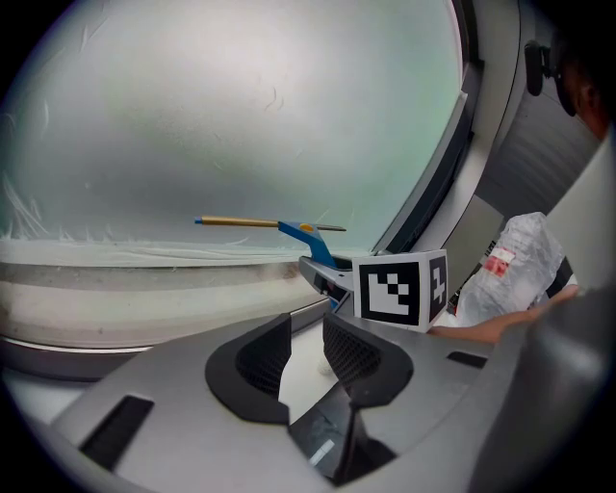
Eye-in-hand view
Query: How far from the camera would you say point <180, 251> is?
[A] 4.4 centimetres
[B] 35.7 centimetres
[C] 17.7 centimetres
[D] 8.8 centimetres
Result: [C]
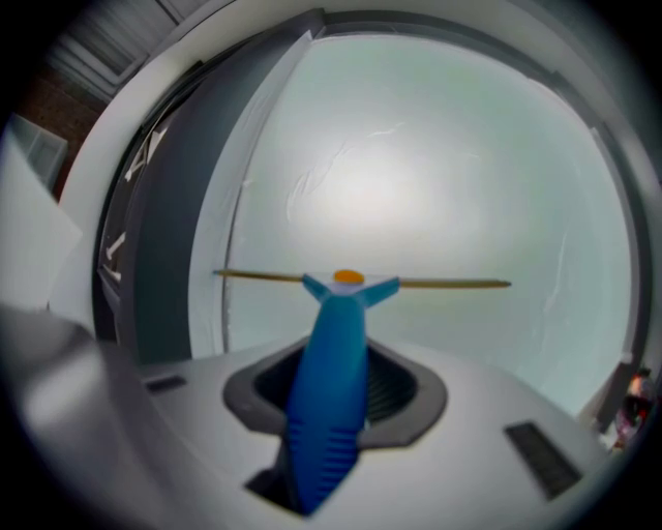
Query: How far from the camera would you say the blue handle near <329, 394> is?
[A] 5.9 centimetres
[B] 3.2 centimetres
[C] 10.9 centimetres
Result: [A]
